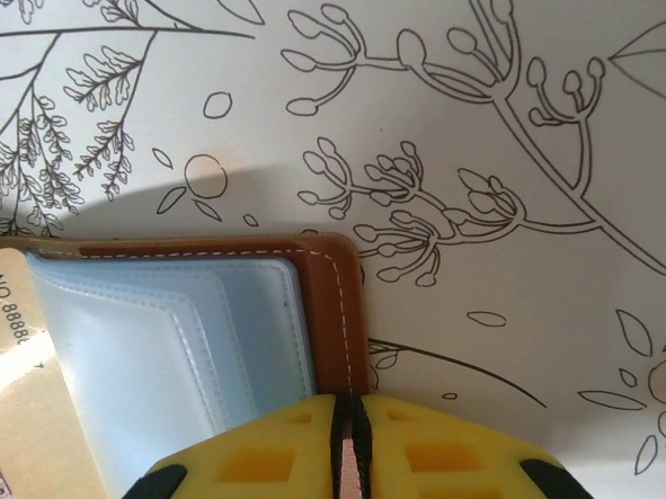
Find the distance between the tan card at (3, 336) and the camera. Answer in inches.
I'd estimate 4.1 inches.
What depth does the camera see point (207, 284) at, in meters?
0.085 meters from the camera.
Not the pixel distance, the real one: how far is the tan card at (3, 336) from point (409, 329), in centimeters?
About 9.3 centimeters, straight-line.
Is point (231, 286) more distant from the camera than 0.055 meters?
yes
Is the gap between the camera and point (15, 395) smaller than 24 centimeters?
yes
